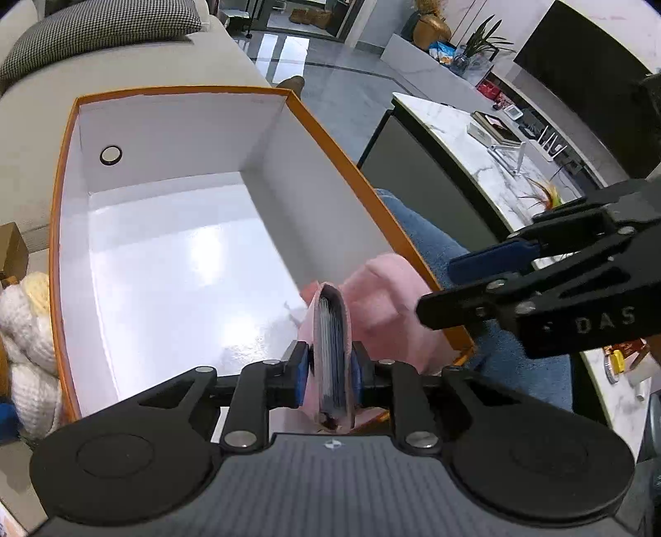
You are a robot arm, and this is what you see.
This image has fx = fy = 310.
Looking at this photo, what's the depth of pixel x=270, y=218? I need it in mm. About 317 mm from the camera.
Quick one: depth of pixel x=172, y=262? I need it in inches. About 9.9 in from the camera.
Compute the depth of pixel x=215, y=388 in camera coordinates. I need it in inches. Looks like 3.4 in.
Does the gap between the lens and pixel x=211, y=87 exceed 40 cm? No
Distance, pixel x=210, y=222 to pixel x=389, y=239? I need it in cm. They're about 17.9 cm apart.
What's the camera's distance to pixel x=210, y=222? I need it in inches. It's 11.3 in away.
